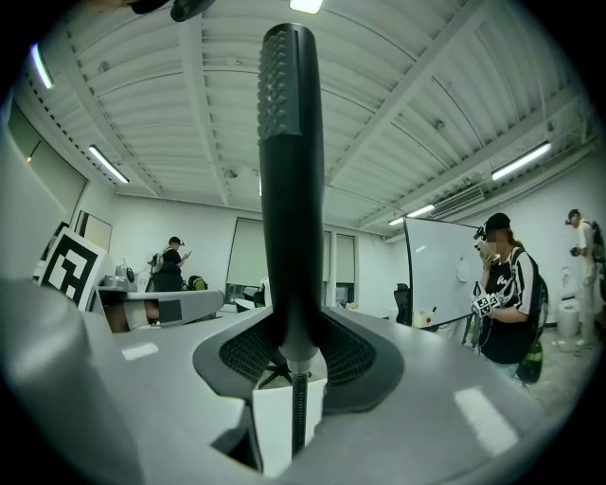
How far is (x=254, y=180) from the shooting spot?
2.497 metres

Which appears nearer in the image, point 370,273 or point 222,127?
point 222,127

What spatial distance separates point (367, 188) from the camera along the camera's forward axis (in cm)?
248.5

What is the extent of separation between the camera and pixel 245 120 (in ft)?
4.412

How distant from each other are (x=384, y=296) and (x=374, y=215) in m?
2.439

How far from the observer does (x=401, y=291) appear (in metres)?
2.379

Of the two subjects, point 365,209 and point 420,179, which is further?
point 365,209

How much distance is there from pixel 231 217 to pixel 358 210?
10.113 feet

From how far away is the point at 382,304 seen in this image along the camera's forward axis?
3.633 metres

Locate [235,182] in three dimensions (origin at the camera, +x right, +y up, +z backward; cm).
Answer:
(-129.0, 109.5, -255.0)

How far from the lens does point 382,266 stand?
3.968m

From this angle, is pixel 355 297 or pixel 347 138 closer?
pixel 347 138

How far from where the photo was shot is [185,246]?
2733 mm

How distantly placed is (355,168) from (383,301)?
12.295 feet

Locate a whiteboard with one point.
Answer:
[436, 269]

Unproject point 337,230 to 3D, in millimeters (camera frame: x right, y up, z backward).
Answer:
(1026, 217, -3967)

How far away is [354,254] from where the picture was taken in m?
3.967

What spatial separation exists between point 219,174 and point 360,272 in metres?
3.981
